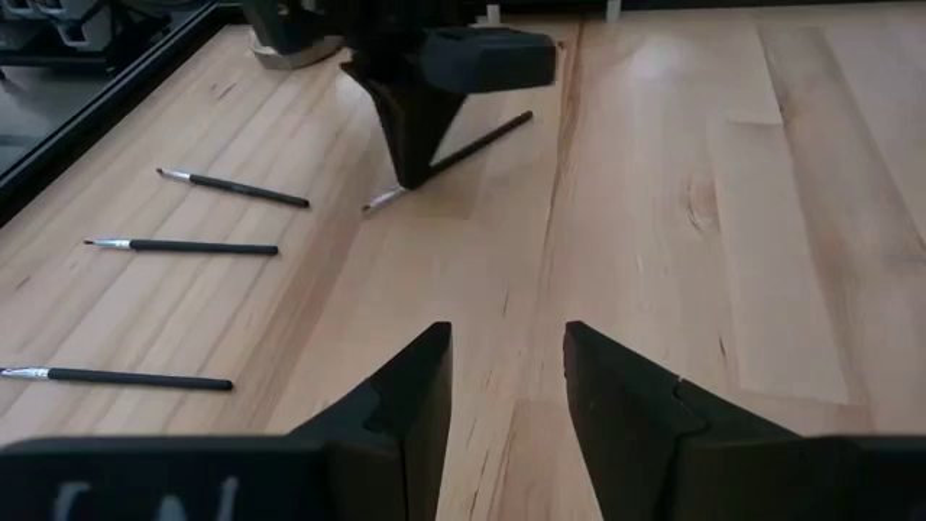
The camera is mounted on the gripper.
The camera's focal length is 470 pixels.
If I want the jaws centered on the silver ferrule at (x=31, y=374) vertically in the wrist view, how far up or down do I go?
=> 85 mm down
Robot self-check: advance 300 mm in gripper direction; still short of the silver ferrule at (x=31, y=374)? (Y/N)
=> N
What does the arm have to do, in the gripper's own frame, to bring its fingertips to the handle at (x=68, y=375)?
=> 221 mm left, 83 mm down, 113 mm forward
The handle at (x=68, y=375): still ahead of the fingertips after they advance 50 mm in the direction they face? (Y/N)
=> Y
